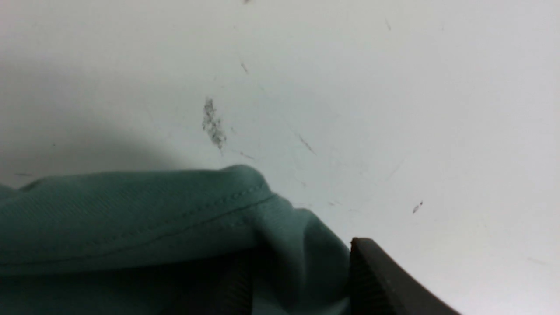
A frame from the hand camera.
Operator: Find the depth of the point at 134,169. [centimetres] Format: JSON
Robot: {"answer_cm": 15.1}
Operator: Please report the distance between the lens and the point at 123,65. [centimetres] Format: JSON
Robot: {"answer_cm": 15.7}
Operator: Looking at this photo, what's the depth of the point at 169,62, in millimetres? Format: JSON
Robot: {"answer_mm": 161}
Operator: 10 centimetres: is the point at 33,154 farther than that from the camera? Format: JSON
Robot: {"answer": true}
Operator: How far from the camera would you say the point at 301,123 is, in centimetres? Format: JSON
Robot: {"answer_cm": 16.4}
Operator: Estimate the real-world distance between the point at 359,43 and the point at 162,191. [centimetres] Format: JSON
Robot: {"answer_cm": 10.9}
